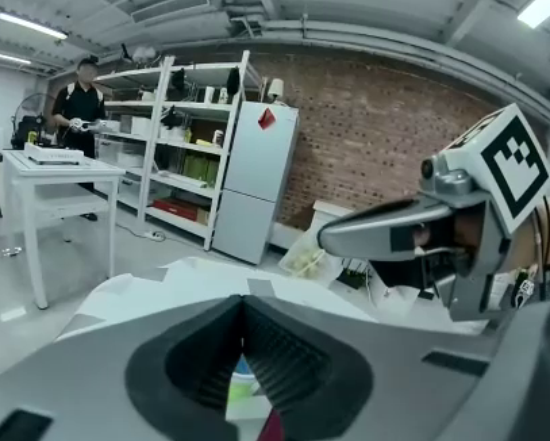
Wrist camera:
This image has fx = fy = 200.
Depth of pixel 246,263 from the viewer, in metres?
Pixel 246,263 sits about 2.021 metres away.

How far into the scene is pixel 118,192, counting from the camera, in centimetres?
Depth: 221.5 centimetres.

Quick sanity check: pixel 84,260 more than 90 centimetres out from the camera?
Yes.

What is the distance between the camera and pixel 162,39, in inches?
79.5 inches or so.

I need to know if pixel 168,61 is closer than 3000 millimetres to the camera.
Yes.

